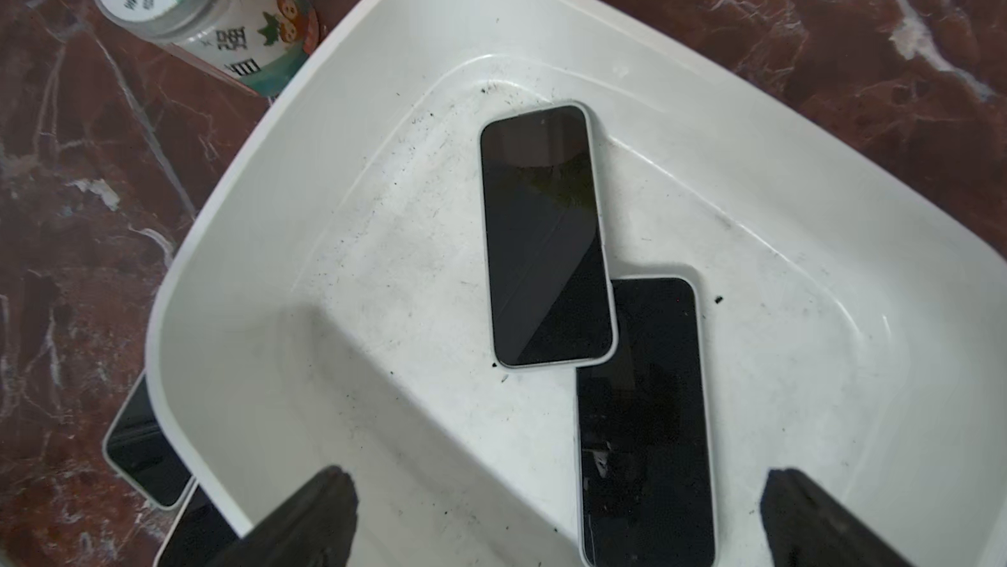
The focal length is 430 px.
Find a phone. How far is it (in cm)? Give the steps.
Position in the image: (553, 303)
Opposite edges: (536, 111), (557, 363)
Span in pixels = √((557 − 536)² + (363 − 111)²) = 253 px
Real span ≈ 14.3 cm
Distance from the camera = focal length × real span ÷ span in pixels = 430 × 14.3 ÷ 253 = 24.3 cm
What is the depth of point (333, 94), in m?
0.237
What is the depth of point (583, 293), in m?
0.248
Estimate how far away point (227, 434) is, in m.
0.216
